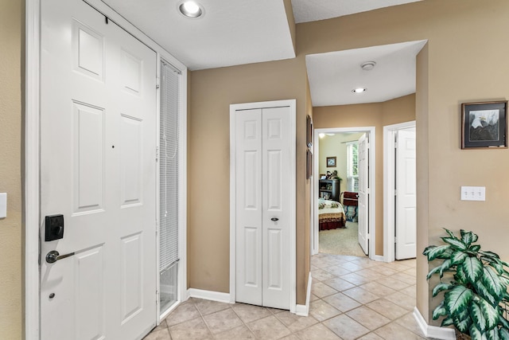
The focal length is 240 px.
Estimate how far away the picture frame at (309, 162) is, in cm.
264.7
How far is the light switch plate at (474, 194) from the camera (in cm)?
197.8
